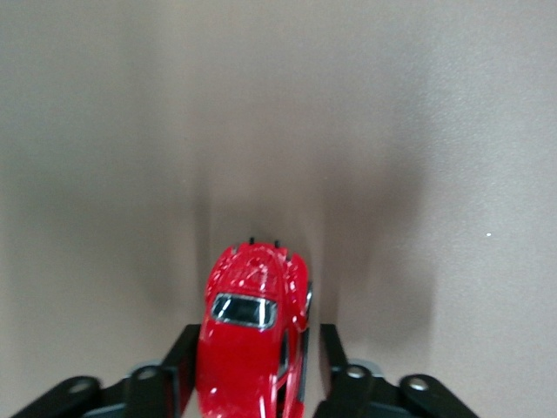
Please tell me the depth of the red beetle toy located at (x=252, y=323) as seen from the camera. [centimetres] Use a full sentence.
The distance from the camera to the red beetle toy located at (x=252, y=323) comes out to 12.6 centimeters.
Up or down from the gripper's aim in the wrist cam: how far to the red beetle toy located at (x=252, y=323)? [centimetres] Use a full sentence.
In the wrist view, the vertical jog that puts the tool tip in line with the red beetle toy located at (x=252, y=323) is 2.4 centimeters up.
